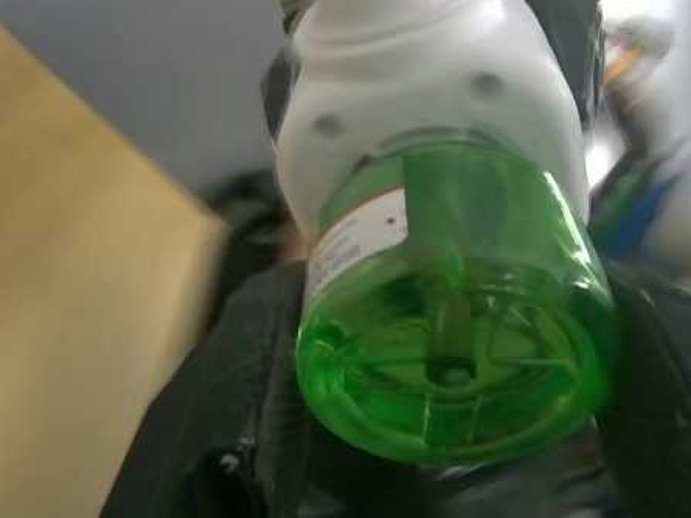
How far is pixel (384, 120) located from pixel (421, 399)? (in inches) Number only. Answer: 1.7
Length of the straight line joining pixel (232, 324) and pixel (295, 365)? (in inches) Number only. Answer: 0.4
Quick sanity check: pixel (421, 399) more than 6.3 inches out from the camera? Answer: Nope.
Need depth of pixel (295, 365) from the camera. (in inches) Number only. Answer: 2.9
